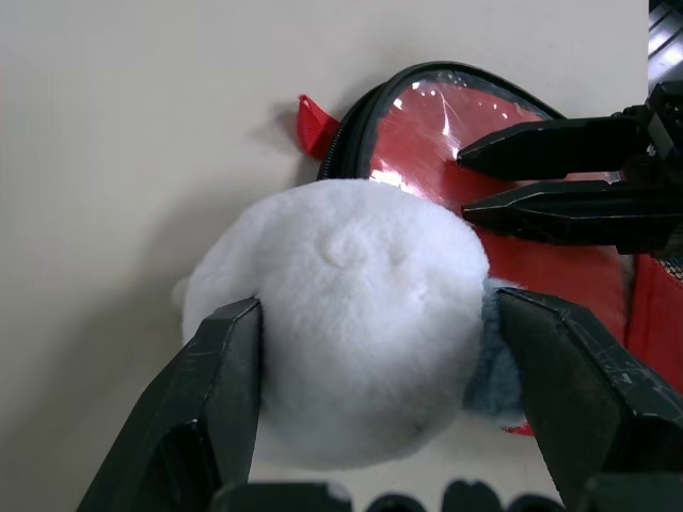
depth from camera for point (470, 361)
I'd estimate 9.1 cm.
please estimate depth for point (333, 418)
It's roughly 8.5 cm from the lens.
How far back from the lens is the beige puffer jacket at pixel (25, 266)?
I can't answer that: there isn't a beige puffer jacket in the photo.
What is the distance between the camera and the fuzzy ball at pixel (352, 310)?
It's 8.4 cm away.
